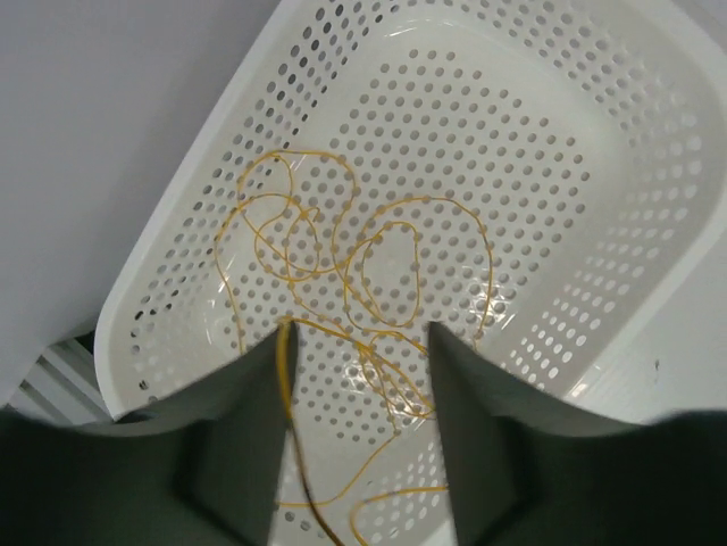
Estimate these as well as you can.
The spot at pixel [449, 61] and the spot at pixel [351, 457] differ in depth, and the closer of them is the spot at pixel [449, 61].
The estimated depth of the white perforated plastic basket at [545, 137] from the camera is 28.4 centimetres.
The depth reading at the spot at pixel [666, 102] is 22.2 centimetres.
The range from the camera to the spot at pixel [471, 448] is 8.3 centimetres.
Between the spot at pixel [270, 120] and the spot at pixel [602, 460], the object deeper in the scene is the spot at pixel [270, 120].
